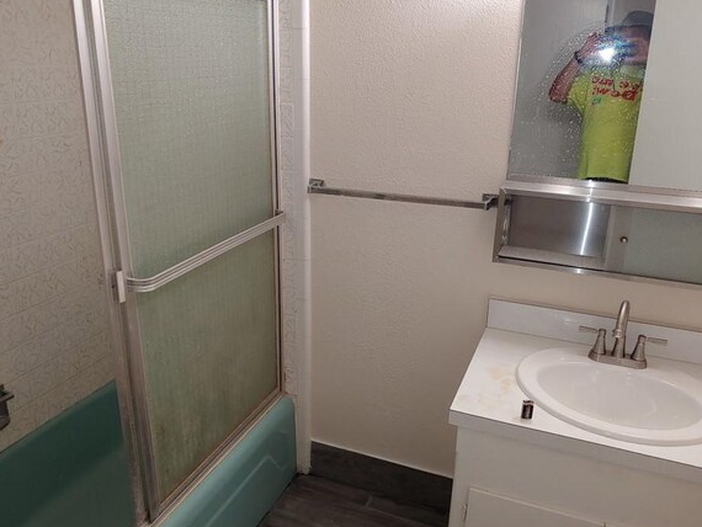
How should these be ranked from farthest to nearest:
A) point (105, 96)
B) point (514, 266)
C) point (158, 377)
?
point (514, 266), point (158, 377), point (105, 96)

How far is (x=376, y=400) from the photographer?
208cm

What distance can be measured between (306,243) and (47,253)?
2.56 feet

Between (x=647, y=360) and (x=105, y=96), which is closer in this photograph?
(x=105, y=96)

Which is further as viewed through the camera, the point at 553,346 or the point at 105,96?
the point at 553,346

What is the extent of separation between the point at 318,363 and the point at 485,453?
822mm

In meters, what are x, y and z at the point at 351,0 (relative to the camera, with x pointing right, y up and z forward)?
(0.00, 0.73, 1.71)

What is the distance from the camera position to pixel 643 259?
1609 mm

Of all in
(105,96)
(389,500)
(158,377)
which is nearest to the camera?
(105,96)

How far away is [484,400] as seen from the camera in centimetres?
144

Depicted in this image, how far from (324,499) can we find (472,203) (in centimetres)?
117

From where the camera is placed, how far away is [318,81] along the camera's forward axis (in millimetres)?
1815

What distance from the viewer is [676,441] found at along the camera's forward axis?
4.25 feet

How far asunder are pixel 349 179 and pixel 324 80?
0.98 feet

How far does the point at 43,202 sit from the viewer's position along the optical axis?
178cm

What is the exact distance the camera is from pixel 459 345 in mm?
1897

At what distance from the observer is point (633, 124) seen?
1.52 m

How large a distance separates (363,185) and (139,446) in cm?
95

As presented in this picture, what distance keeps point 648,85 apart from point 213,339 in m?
1.29

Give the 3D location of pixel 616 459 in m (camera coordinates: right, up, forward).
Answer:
(0.56, -0.41, 1.30)

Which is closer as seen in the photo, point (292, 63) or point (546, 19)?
point (546, 19)

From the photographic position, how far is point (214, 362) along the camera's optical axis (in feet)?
5.68

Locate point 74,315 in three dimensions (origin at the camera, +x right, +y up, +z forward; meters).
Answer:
(-0.90, -0.17, 1.97)
